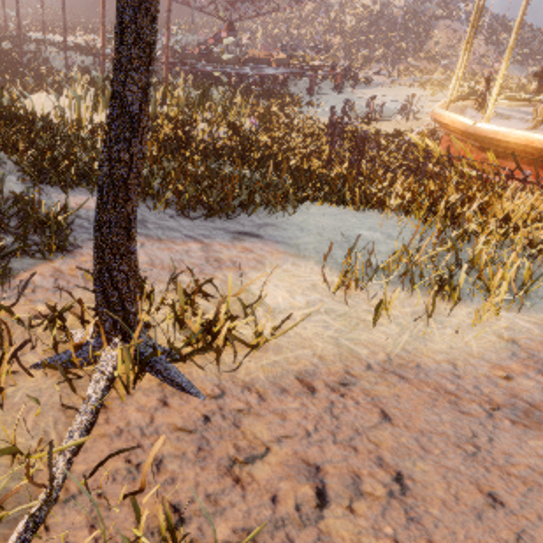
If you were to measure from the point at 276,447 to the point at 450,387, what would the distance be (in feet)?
4.61

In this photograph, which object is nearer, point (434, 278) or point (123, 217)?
point (123, 217)

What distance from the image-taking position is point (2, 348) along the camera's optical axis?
3039 mm

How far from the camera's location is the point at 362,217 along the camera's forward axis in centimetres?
725

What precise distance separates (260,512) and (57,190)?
5.17m

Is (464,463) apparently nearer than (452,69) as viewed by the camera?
Yes

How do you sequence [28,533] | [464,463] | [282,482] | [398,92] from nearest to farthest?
[28,533] < [282,482] < [464,463] < [398,92]

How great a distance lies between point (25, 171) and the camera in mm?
6734

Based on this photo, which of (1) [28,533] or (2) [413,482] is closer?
(1) [28,533]

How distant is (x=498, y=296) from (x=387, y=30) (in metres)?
55.1

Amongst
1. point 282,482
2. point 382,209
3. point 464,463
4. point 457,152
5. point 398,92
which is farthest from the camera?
point 398,92

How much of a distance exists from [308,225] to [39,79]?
77.3 feet

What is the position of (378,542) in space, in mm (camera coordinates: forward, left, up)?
(2447, -477, -1212)

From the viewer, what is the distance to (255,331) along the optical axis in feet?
12.9

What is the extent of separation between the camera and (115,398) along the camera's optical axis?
10.0 feet

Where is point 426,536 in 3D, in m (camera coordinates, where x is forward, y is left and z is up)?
(2.54, -0.70, -1.21)

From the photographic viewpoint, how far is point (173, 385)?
10.7 ft

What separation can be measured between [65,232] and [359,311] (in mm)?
2664

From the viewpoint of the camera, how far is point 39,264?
4540mm

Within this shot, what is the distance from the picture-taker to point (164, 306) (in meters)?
4.25

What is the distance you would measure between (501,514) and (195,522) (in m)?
1.49

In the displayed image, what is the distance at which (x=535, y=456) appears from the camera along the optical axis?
326 centimetres

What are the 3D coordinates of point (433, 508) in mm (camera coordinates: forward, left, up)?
(2721, -770, -1155)
